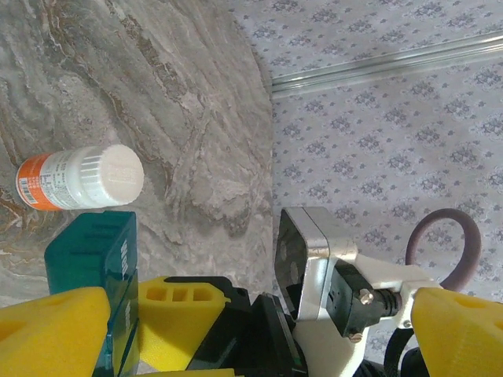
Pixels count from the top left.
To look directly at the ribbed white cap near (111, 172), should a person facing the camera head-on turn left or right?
Right.
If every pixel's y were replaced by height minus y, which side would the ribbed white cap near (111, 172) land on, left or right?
Left.
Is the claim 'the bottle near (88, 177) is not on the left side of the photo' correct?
No.
